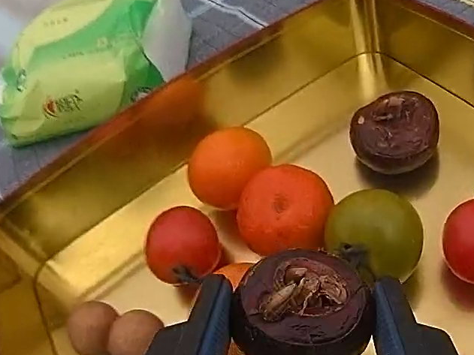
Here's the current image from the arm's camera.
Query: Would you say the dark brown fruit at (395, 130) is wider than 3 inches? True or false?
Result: False.
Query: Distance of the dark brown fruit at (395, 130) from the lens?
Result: ~7.8 inches.
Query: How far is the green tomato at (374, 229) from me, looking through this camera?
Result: ~6.1 inches.
